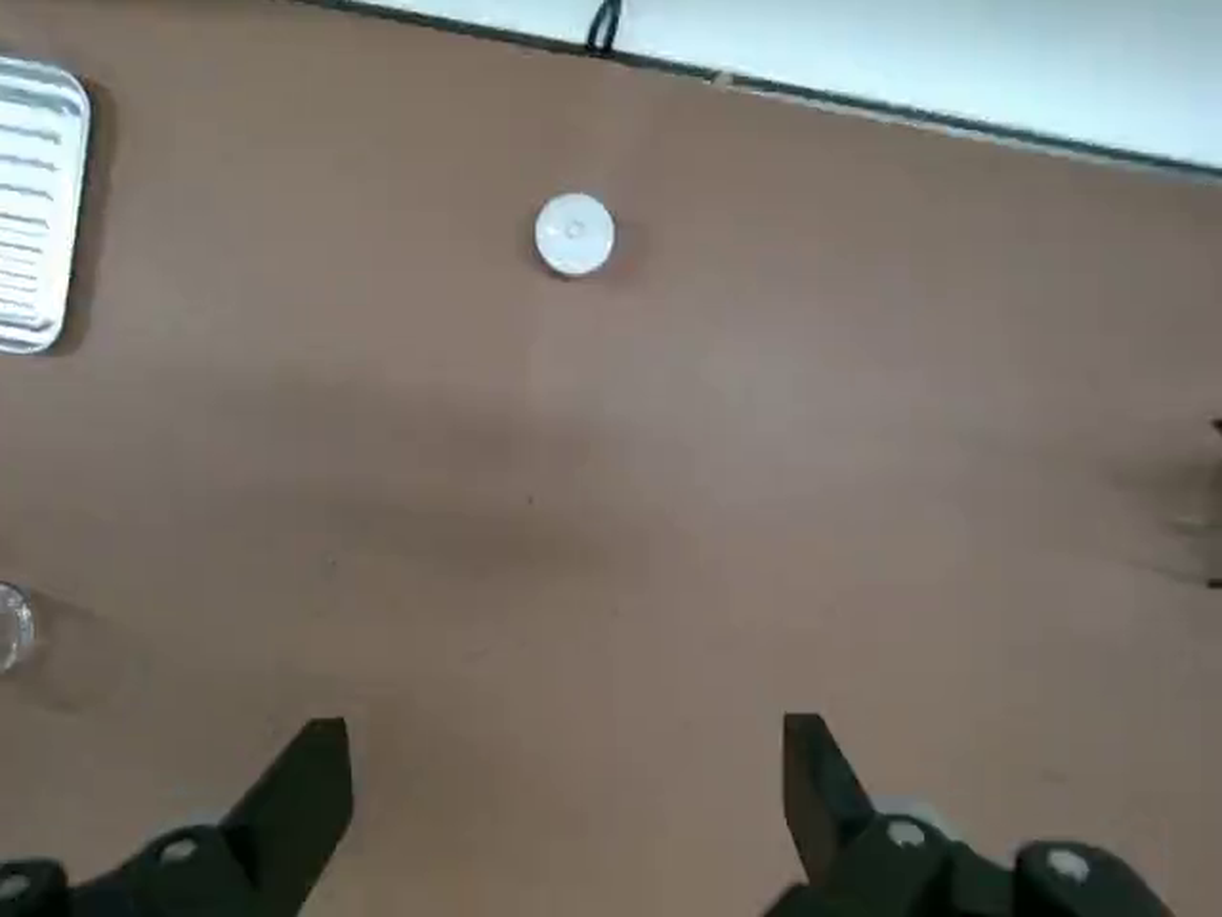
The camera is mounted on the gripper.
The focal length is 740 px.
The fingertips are 37.6 cm off the tabletop.
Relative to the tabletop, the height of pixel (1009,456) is 0.0 cm.
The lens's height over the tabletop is 52.8 cm.
